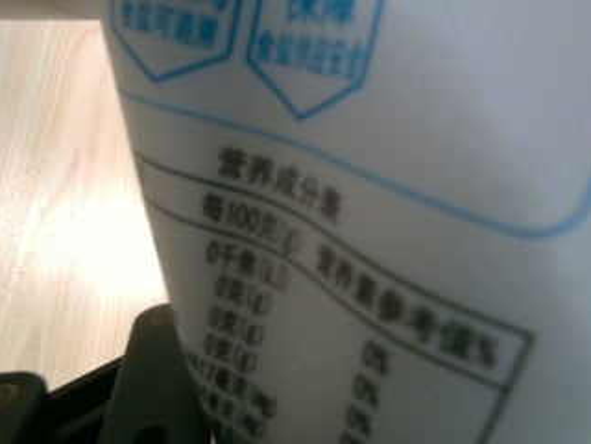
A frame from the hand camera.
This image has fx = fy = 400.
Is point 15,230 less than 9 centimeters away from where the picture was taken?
No

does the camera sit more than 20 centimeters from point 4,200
No

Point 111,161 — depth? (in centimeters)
22 centimeters from the camera.

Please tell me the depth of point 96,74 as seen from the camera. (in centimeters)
That's 21 centimeters.

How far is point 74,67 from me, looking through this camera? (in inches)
It's about 7 inches away.

